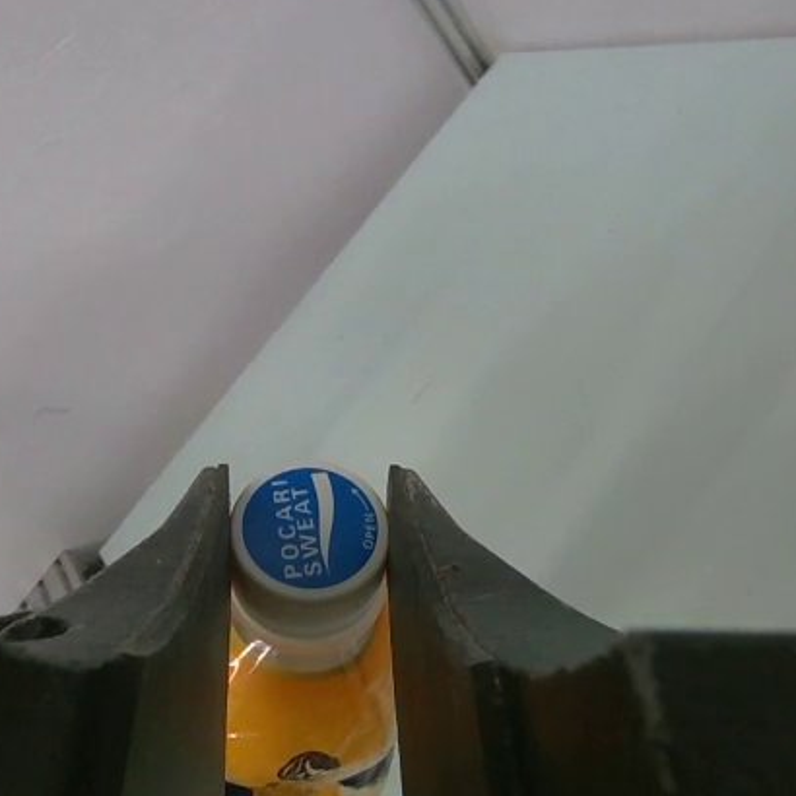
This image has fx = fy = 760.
I'm curious, is the dark blue label located at (309, 521) wider than 8.6 millimetres?
Yes

As the camera sees it, how much left or right, up or down, and forward or back does the dark blue label located at (309, 521) need to travel to get to the bottle located at (294, 579)? A rough figure will do.
2 millimetres left, 8 millimetres down and 6 millimetres back

